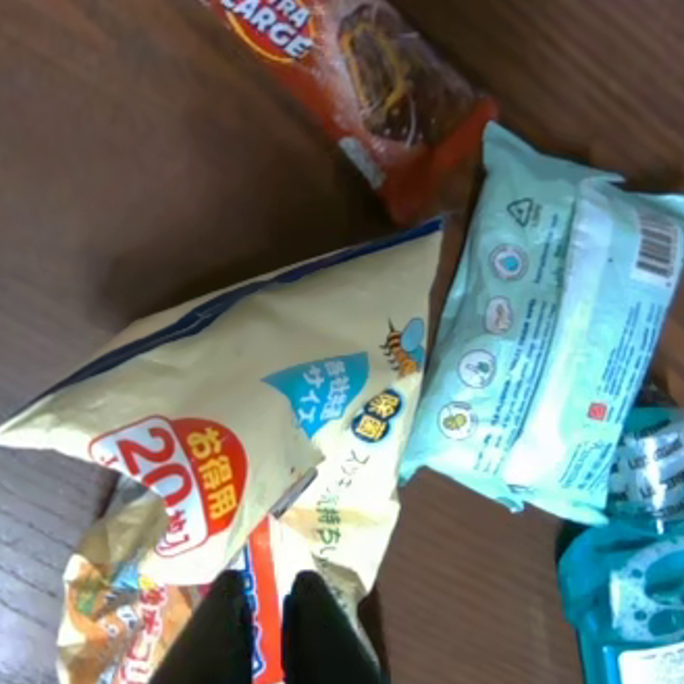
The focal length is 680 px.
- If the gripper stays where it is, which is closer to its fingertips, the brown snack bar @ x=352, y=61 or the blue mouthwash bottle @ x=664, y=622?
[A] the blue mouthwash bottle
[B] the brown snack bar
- B
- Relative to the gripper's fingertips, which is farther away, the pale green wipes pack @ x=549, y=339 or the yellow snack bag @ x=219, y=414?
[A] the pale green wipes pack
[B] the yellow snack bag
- A
